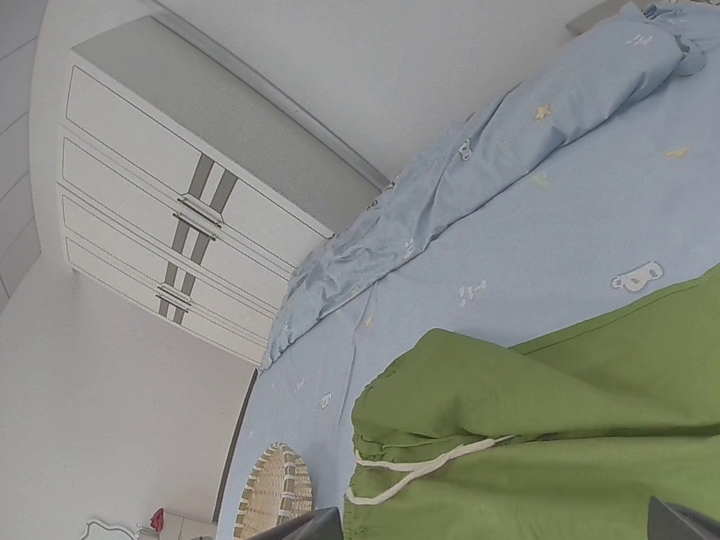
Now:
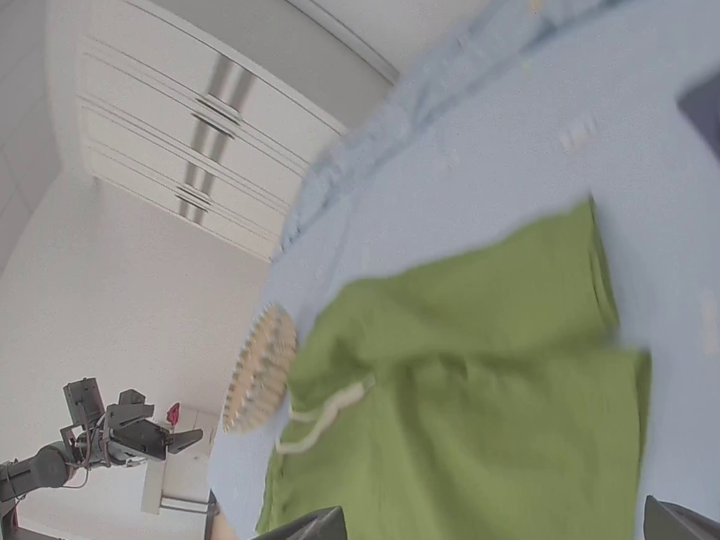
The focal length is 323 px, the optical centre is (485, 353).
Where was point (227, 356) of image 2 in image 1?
[212, 461]
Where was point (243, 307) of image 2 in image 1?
[228, 410]
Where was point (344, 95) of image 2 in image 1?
[327, 198]
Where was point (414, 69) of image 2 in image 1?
[408, 177]
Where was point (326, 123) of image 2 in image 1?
[312, 228]
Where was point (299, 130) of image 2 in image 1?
[284, 234]
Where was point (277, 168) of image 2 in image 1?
[262, 272]
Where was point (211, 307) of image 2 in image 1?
[195, 411]
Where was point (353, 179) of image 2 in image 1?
[351, 295]
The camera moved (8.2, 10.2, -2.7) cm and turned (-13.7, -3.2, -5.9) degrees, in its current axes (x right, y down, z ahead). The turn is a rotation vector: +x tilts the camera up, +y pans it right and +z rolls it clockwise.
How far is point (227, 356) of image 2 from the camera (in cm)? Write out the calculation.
Same point in image 1: (212, 461)
Lens distortion: too large to triangulate
Estimated depth ~ 236.4 cm
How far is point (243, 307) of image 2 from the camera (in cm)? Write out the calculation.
Same point in image 1: (228, 410)
Lens distortion: too large to triangulate
Estimated depth ~ 229.3 cm
